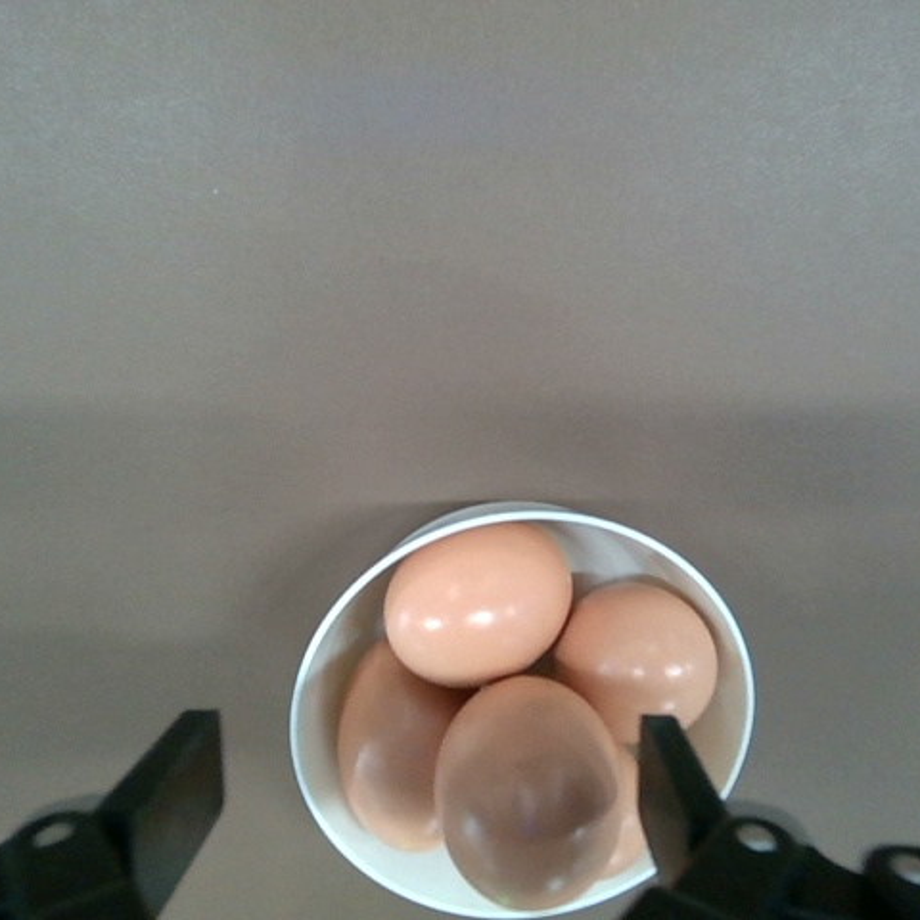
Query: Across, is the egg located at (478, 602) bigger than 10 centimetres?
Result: no
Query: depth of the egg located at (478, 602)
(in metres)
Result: 0.18
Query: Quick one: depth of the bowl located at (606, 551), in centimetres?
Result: 20
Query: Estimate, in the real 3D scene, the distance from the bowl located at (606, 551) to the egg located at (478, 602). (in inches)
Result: 2
